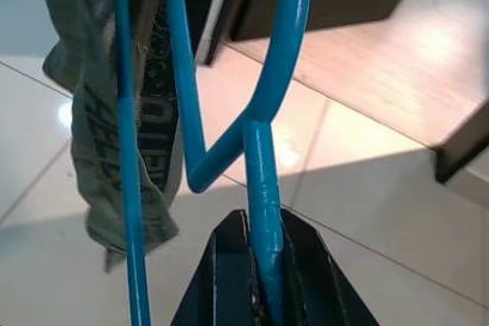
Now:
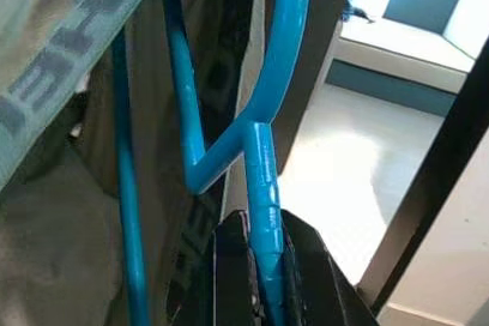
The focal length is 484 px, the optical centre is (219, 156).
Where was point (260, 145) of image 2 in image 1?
moved
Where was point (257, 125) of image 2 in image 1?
moved
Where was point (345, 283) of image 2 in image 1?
on the gripper
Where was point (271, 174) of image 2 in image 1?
moved
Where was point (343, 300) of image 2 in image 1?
on the gripper
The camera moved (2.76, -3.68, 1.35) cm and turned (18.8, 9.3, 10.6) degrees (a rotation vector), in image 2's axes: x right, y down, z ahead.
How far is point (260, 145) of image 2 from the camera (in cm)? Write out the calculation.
In image 1: it moved, so can't triangulate
Depth ≈ 9.4 cm
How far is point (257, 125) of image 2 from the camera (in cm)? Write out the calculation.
In image 1: it moved, so can't triangulate
Depth ≈ 9.7 cm
